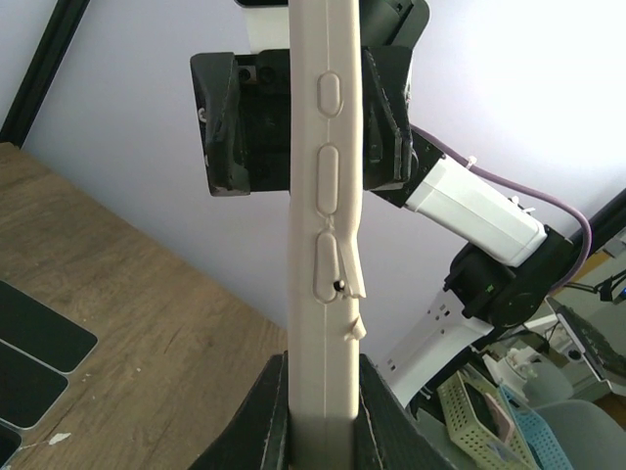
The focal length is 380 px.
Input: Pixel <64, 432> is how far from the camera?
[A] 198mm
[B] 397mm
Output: B
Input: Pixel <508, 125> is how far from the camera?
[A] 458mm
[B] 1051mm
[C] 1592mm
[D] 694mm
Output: D
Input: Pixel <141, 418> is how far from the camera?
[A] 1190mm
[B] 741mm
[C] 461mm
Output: C
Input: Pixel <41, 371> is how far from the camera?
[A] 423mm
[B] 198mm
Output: A
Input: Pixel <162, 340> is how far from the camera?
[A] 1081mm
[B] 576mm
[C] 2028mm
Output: B
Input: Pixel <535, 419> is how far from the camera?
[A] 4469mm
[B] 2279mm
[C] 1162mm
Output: C
